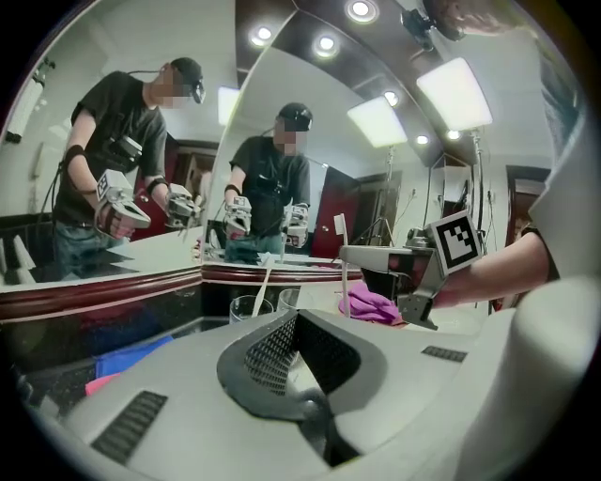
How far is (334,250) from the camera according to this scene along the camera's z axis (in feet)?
6.837

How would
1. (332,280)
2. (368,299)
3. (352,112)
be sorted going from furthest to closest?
(352,112), (332,280), (368,299)

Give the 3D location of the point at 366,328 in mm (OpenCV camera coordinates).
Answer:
(40, 50, 66)

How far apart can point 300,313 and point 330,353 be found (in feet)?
0.124

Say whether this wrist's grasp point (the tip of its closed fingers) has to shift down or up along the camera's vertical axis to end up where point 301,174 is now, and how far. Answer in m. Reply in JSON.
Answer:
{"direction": "up", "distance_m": 0.499}

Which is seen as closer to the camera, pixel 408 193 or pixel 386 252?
pixel 386 252

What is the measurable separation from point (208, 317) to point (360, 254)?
33.9 centimetres

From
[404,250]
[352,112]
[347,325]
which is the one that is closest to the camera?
[347,325]

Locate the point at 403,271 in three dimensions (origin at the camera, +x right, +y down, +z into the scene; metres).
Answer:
(0.146, 0.045, 0.160)

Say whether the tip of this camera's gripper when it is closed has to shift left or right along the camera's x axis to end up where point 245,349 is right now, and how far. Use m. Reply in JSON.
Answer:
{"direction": "left", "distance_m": 0.030}

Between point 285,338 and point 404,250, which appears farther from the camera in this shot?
point 404,250

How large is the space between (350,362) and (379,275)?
0.189 meters

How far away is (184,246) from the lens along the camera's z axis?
216mm

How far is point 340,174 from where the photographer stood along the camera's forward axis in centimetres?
187.6

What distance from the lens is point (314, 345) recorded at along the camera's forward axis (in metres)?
0.078

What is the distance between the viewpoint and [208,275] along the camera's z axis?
0.258m

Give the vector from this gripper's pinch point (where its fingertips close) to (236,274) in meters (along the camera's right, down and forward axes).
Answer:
(-0.134, 0.024, 0.173)

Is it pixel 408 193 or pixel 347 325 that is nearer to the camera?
pixel 347 325

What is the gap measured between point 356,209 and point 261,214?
5.787 feet

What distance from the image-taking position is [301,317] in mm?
95

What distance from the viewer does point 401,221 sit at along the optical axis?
136.7 cm

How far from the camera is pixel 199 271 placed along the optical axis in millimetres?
247

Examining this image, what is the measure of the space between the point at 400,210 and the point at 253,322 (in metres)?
1.844

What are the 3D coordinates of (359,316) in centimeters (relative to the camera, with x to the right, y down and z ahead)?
(15.5, 18.9, 30.0)

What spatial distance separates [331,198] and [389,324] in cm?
181.4

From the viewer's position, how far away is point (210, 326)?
0.817 feet

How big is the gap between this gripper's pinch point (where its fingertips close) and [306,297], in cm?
28.5
